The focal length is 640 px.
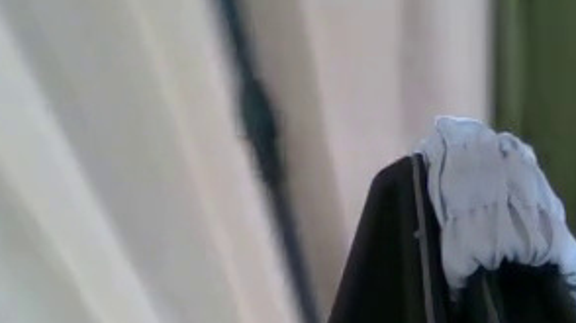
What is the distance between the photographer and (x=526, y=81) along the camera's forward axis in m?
0.662

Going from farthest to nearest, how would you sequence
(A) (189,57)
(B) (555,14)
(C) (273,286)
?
(C) (273,286) → (A) (189,57) → (B) (555,14)

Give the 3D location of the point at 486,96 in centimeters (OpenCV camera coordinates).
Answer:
(20.2, -6.7, 65.0)

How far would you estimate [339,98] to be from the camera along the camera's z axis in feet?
2.537

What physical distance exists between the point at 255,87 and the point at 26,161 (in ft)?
1.228

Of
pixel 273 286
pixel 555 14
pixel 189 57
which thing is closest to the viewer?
pixel 555 14

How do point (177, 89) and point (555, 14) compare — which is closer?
point (555, 14)

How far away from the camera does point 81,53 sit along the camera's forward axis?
0.679 meters

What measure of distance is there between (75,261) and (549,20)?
661 millimetres

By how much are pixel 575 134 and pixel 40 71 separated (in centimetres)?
52.6

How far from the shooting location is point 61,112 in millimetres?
690

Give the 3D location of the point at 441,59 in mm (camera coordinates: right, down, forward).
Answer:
(150, -100, 630)

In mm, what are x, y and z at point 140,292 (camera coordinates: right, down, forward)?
(-187, 168, 859)

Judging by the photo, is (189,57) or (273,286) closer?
(189,57)

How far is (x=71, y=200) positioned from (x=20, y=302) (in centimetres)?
22.6

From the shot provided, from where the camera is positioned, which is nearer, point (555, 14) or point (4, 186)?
point (555, 14)

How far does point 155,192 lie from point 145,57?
0.167 metres

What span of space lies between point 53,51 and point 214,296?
433 millimetres

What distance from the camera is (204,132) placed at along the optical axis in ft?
2.607

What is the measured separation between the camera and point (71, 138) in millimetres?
708

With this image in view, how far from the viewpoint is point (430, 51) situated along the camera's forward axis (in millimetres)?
638

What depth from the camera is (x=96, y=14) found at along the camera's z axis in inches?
26.59

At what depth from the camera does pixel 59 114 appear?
0.689m
